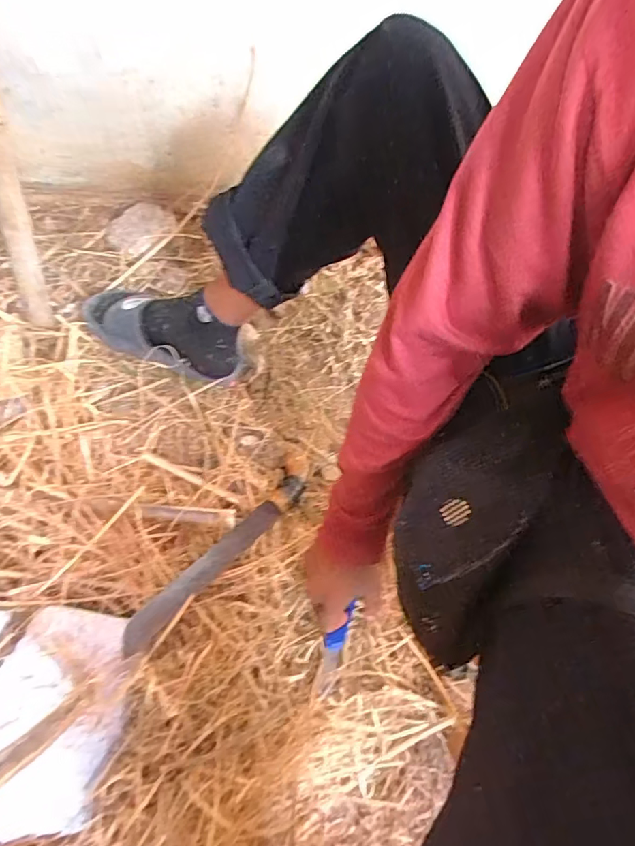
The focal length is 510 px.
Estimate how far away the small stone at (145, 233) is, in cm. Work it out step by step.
Opposite edges: (111, 247), (167, 209)
True size ≈ 11.4 cm
Size in pixels = √((167 − 111)² + (247 − 209)²) = 68 px
Depth = focal length × true size / size in pixels = 510 × 11.4 / 68 = 85.5 cm
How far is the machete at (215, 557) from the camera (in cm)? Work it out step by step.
Opposite edges: (306, 463), (121, 655)
True size ≈ 32.3 cm
Size in pixels = √((306 − 121)² + (655 − 463)²) = 267 px
Depth = focal length × true size / size in pixels = 510 × 32.3 / 267 = 61.7 cm
